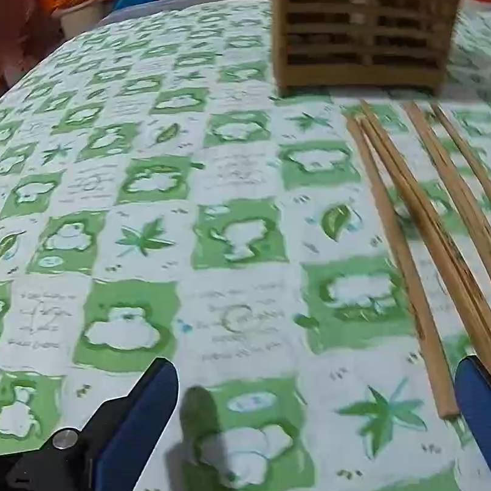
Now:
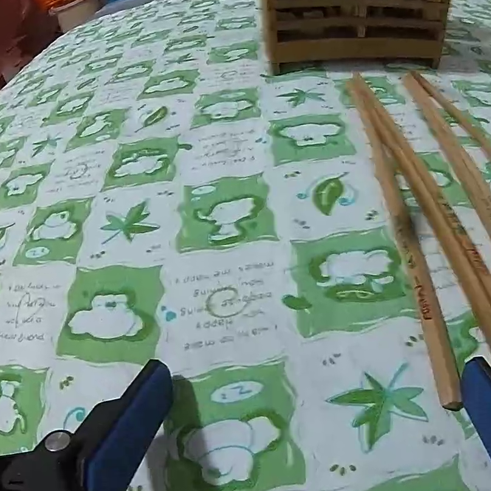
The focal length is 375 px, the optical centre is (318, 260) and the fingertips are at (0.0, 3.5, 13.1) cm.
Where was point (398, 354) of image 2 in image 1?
[399, 370]
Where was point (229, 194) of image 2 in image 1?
[241, 215]
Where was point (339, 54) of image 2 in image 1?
[345, 80]
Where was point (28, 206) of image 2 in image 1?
[40, 214]
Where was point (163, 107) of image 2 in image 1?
[175, 125]
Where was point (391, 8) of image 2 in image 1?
[397, 37]
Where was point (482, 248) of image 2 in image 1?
[477, 275]
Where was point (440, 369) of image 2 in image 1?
[437, 383]
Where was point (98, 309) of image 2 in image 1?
[115, 321]
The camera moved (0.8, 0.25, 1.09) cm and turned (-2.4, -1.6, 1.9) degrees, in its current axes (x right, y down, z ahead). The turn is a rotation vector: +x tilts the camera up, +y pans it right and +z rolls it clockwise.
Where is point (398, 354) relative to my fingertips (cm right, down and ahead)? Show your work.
In image 1: (399, 370)
Lens distortion: too large to triangulate
Depth ≈ 12.1 cm
Right of the camera ≈ 2.7 cm
Down from the camera ≈ 3.2 cm
From the fingertips = (right, down, depth) - fingertips = (2.7, 3.2, 12.1) - (0.0, 3.5, 13.1) = (2.7, -0.3, -1.0) cm
Would the fingertips close on that exact spot? maybe
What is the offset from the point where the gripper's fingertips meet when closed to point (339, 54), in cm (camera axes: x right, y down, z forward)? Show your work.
In image 1: (345, 80)
Lens distortion: too large to triangulate
Depth ≈ 24.8 cm
Right of the camera ≈ 1.6 cm
Down from the camera ≈ -15.3 cm
From the fingertips = (right, down, depth) - fingertips = (1.6, -15.3, 24.8) - (0.0, 3.5, 13.1) = (1.6, -18.8, 11.7) cm
Would the fingertips close on that exact spot? no
